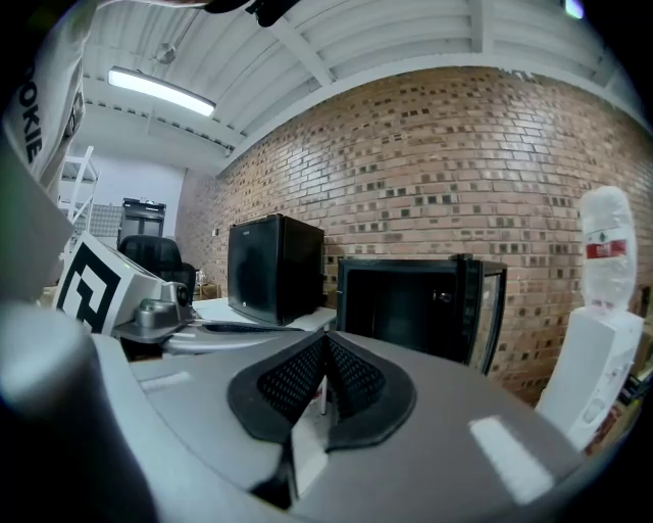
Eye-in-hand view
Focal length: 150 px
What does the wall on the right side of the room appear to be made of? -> The wall appears to be made of brick.
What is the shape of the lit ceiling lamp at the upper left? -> The lamp has a long, narrow rectangular shape.
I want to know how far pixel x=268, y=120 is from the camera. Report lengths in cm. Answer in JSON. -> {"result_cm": 158}
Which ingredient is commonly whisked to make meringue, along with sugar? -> Egg whites
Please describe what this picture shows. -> The picture shows a wide-angle view from a gripper of a workspace with a white ceiling, in which black appliances, a white box-like object with a black geometric logo and a white dispenser-like object stand before a patterned wall.
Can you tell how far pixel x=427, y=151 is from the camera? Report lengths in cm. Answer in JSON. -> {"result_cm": 63}
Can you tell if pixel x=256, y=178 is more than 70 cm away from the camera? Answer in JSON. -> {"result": true}
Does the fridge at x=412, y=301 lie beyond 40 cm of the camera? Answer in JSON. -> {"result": true}
